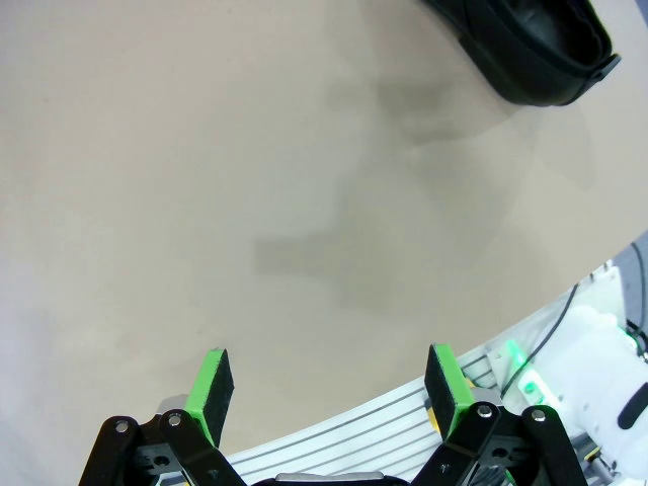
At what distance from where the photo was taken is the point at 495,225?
26.9 centimetres

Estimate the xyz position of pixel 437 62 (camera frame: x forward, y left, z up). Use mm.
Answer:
(235, -83, 138)

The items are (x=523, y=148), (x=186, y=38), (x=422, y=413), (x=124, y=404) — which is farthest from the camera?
(x=422, y=413)

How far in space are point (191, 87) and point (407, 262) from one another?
0.687ft

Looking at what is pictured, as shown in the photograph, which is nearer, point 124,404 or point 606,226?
point 606,226

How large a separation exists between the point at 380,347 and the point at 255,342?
0.339ft

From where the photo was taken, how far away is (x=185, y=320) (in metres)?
0.29

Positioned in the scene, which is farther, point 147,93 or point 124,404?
point 124,404

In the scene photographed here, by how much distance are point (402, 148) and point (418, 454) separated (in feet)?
1.56

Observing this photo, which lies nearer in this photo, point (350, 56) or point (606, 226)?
point (350, 56)

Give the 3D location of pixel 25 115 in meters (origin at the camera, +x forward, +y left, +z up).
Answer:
(0.236, 0.270, 0.122)

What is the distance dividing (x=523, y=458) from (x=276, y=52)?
26.7 cm

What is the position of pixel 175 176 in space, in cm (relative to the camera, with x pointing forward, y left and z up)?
(25.6, 11.1, 5.5)

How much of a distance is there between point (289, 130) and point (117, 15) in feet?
0.58

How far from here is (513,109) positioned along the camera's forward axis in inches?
9.62

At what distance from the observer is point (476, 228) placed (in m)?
0.27

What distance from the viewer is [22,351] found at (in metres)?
0.30

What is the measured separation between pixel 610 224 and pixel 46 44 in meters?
0.54

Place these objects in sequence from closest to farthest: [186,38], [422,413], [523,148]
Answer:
[186,38], [523,148], [422,413]

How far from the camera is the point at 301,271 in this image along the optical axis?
27.7cm

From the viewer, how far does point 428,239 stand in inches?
10.67

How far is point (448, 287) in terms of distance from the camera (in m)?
0.28

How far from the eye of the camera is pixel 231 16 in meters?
0.23
